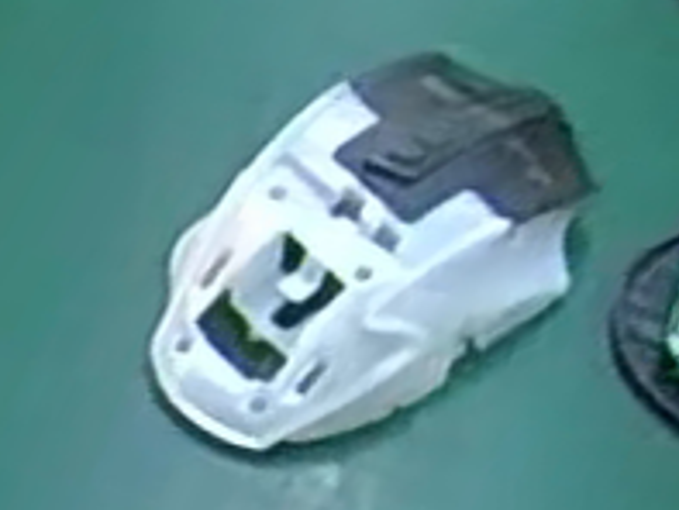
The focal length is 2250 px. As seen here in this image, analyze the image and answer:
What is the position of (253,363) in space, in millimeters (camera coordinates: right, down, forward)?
(-20, 25, 514)

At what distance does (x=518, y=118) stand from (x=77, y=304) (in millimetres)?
113

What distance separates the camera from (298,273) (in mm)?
508

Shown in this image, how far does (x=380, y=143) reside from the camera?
0.513m

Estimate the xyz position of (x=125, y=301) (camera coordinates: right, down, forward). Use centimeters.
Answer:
(-5.0, 1.1, 52.9)

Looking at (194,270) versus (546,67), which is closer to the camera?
(194,270)

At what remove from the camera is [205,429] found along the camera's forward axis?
0.509 meters

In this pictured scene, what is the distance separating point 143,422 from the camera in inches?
20.13

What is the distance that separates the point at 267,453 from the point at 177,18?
0.130 metres

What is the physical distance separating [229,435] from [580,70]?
0.134 m

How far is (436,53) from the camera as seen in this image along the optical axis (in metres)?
0.559

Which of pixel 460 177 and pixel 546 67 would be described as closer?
pixel 460 177

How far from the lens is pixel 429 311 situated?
1.657ft

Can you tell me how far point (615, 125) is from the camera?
56.1 cm

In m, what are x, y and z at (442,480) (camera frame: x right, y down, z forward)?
(0.023, 0.051, 0.514)

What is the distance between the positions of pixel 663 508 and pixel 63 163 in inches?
6.66

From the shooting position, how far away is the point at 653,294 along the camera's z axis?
1.775 feet

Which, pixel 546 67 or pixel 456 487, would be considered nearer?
pixel 456 487

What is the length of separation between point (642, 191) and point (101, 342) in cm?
13.8

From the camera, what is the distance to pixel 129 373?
516mm

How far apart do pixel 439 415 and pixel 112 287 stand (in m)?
0.083
